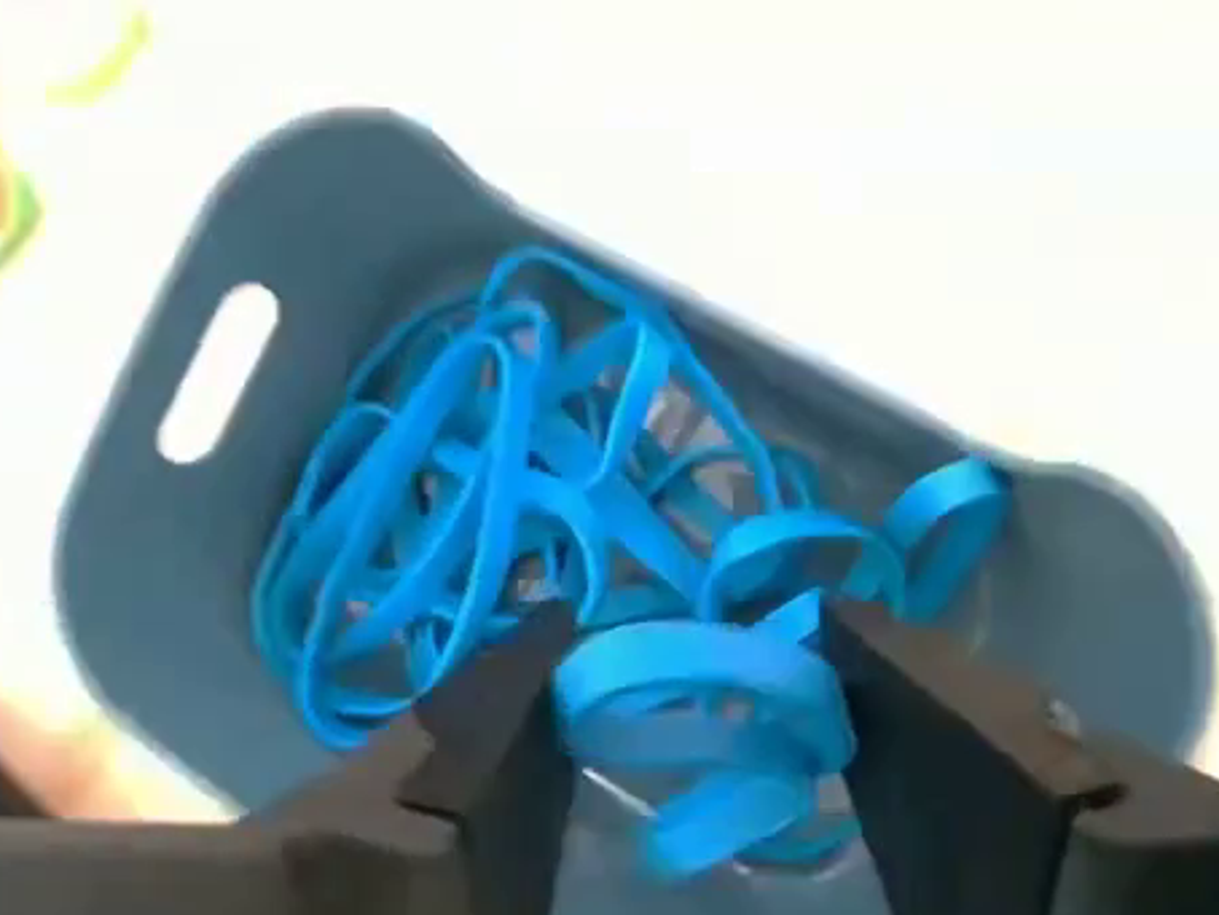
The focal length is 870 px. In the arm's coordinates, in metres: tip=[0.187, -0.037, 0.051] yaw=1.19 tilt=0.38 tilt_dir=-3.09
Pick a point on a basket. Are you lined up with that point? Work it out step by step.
Basket: at (175, 511)
Going straight down, the gripper lands at: (691, 642)
Gap right in the picture: about -0.092 m
Gap up in the picture: about 0.016 m
Picture right, in the arm's axes = (cos(yaw), sin(yaw)) = (cos(1.19), sin(1.19)) = (0.372, 0.928)
Picture up, in the arm's axes = (-sin(yaw), cos(yaw)) = (-0.928, 0.372)
Move = gap right * picture right + gap up * picture up = -0.092 * (0.372, 0.928) + 0.016 * (-0.928, 0.372) = (-0.049, -0.079) m
New position = tip + move = (0.187, -0.037) + (-0.049, -0.079) = (0.138, -0.116) m
Distance to move = sqrt((-0.049)^2 + (-0.079)^2) = 0.093 m
Lined up (within 0.02 m)? 0.093 >= 0.02, so no
